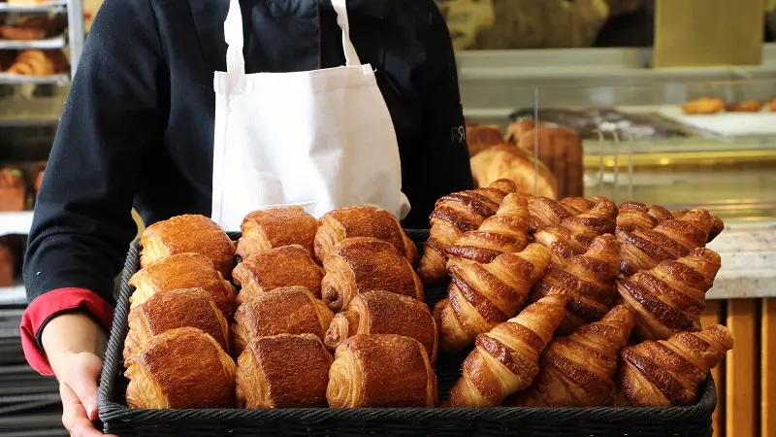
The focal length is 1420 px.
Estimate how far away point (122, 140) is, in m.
1.705
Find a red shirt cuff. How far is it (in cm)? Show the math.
Position in the image: (53, 309)
Opposite edges: (21, 345), (96, 293)
Span in pixels = √((96 - 21)² + (345 - 293)²) = 91 px
Physical span ≈ 9.7 cm
Distance from the camera = focal length × physical span / span in pixels = 1420 × 9.7 / 91 = 151.4 cm
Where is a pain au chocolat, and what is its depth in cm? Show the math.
Position in the image: (182, 279)
Opposite edges: (132, 276), (233, 285)
Span in pixels = √((233 - 132)² + (285 - 276)²) = 101 px
Physical span ≈ 9.5 cm
Distance from the camera = focal length × physical span / span in pixels = 1420 × 9.5 / 101 = 133.6 cm
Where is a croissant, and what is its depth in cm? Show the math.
Position in the image: (580, 365)
Opposite edges: (520, 406), (634, 317)
Span in pixels = √((634 - 520)² + (406 - 317)²) = 145 px
Physical span ≈ 12.7 cm
Distance from the camera = focal length × physical span / span in pixels = 1420 × 12.7 / 145 = 124.4 cm
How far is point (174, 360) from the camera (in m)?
1.214
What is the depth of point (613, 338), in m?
1.258
